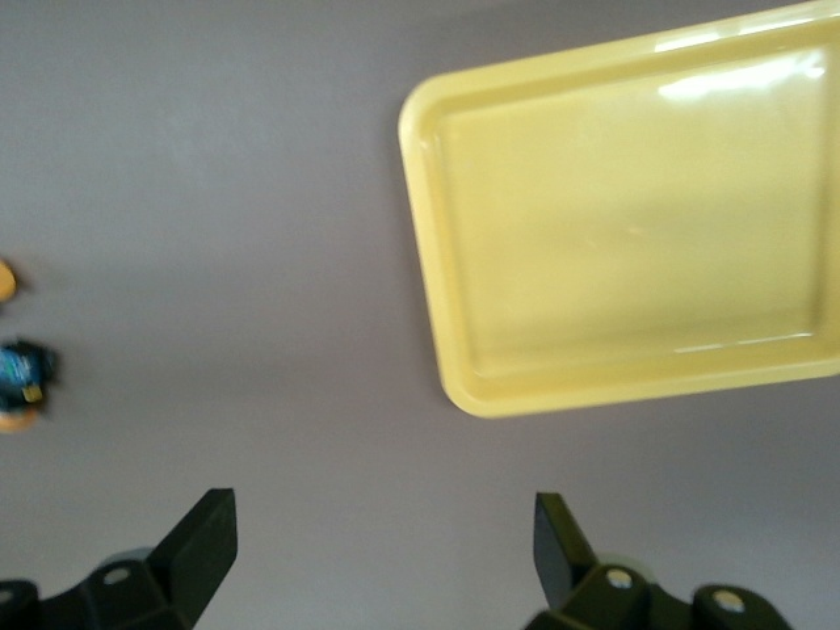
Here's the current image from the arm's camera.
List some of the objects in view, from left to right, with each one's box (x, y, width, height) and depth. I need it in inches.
- orange round object: [0, 408, 38, 25]; 18.3 in
- orange round object: [0, 261, 17, 41]; 17.2 in
- yellow plastic tray: [399, 0, 441, 416]; 15.4 in

